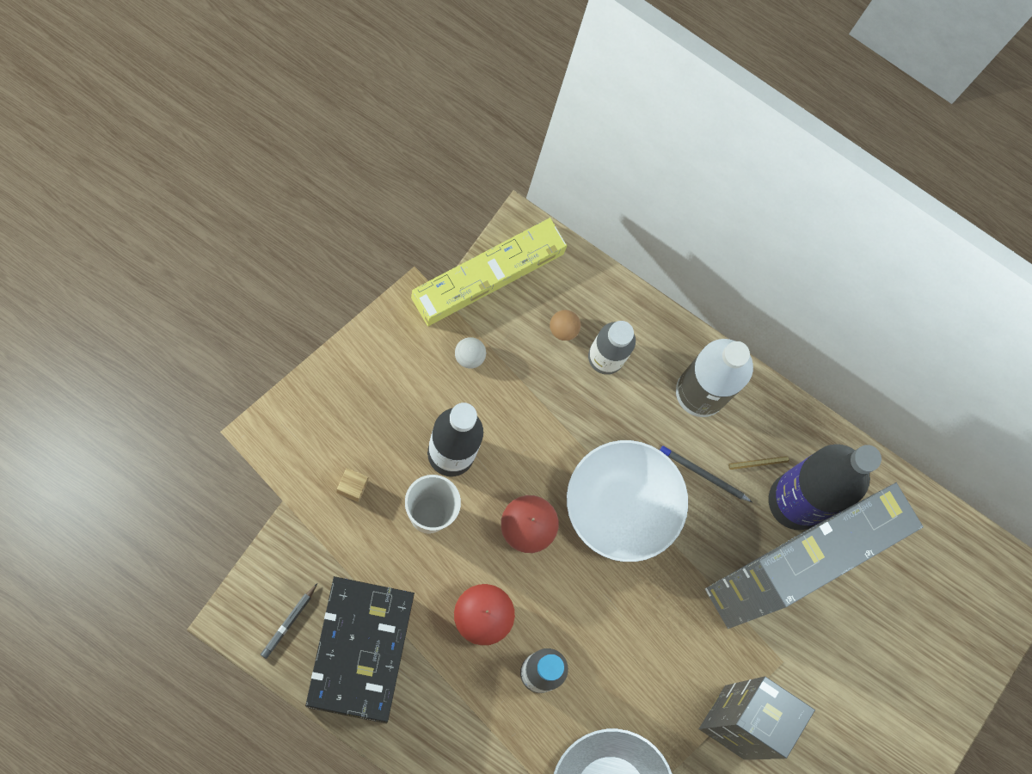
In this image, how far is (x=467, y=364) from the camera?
2.120 m

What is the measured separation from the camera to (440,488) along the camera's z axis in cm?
205.1

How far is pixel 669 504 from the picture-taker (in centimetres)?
212.0

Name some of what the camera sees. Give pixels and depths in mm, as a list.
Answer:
- bottle [543, 671]: 1956 mm

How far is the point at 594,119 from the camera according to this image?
2.109 meters

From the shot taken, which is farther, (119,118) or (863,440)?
(119,118)

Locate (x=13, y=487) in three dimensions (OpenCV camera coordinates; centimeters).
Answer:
(-88.0, 17.5, 294.0)

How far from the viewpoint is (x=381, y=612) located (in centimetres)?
200.4

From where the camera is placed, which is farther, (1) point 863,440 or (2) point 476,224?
(2) point 476,224

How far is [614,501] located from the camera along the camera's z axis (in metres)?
2.125

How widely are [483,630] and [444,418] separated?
0.264 m

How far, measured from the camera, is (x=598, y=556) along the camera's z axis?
2.112 metres

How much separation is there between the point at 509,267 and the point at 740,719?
644 millimetres

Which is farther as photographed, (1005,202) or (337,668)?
(1005,202)

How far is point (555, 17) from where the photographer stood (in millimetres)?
3241

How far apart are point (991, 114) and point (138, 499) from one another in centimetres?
178.5

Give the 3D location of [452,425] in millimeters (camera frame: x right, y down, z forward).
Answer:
(-72, 43, 1904)

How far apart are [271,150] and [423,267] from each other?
359 millimetres
